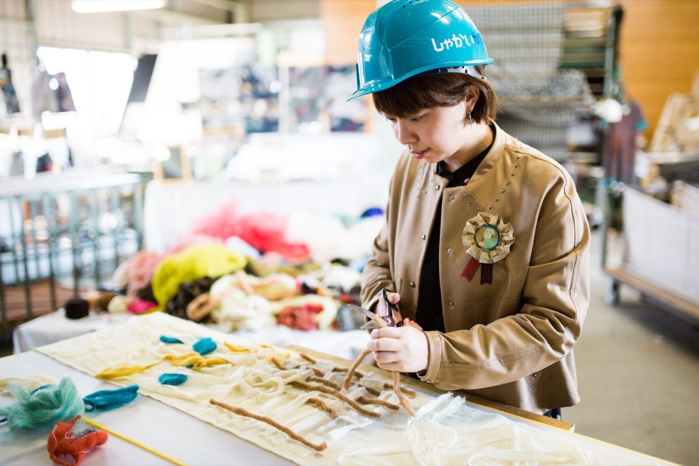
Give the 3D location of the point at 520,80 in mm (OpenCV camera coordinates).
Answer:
(1510, -1351, 5004)

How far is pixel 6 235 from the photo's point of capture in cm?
468

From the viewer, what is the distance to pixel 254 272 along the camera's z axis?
3.25 m

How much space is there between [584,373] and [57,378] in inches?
127

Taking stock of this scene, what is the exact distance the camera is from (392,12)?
1.16 metres

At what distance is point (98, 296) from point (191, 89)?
3.73 meters

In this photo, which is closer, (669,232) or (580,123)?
(669,232)

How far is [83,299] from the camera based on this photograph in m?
3.00

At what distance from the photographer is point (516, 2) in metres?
5.59

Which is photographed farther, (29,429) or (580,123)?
(580,123)

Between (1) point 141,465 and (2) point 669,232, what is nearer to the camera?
(1) point 141,465

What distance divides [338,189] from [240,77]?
2.27m

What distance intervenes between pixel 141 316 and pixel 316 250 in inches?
75.0

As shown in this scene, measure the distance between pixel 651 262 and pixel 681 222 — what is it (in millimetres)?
623

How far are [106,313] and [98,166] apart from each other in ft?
10.00

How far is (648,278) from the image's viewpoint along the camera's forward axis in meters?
4.41

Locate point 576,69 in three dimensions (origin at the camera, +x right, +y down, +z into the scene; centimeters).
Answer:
(244, -176, 609)

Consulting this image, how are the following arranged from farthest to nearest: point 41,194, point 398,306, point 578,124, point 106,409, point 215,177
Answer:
point 578,124, point 215,177, point 41,194, point 398,306, point 106,409

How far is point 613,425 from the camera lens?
9.79 ft

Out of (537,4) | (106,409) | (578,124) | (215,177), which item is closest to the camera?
(106,409)

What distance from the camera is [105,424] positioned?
1154mm

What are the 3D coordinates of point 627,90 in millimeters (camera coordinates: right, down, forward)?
(4592, -2351, 9352)

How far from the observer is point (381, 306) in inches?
52.5
